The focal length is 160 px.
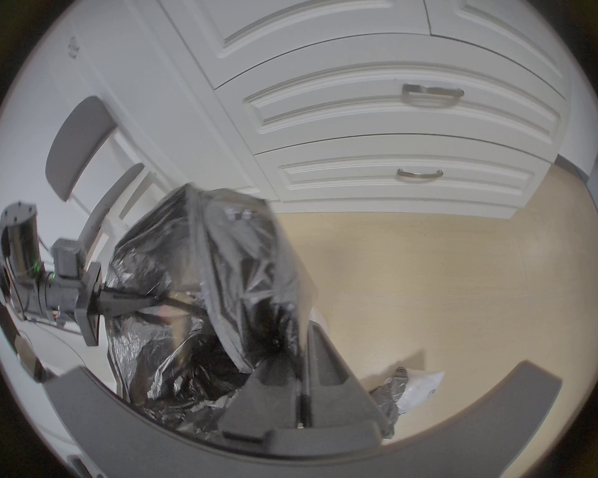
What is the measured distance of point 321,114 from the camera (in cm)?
25.9

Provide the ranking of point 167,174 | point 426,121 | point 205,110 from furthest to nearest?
point 167,174, point 205,110, point 426,121

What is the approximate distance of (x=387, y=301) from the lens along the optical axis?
1.135 feet

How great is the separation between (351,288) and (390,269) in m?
0.112

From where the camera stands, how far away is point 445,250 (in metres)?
0.345

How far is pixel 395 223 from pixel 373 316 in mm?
272

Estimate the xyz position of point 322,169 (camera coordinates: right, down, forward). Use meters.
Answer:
(0.060, -0.173, 0.378)

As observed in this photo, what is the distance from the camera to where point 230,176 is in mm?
472

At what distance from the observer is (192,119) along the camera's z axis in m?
0.299

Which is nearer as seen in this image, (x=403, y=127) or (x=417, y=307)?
(x=403, y=127)

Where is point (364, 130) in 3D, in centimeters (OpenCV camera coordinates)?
(12.8, -21.2, 26.5)

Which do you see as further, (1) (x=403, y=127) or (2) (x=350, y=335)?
(2) (x=350, y=335)

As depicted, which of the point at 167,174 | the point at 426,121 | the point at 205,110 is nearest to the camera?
the point at 426,121

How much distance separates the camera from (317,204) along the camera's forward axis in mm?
514

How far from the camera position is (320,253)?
0.476 metres

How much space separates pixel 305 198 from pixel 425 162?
1.100 feet

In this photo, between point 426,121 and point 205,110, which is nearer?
point 426,121

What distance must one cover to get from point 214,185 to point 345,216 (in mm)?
475

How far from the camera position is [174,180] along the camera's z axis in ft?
1.768

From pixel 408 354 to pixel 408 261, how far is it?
0.228 m

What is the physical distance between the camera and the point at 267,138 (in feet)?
1.091

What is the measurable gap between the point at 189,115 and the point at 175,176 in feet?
1.058

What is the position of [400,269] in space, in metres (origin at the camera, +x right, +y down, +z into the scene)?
(0.262, 0.076, 0.372)
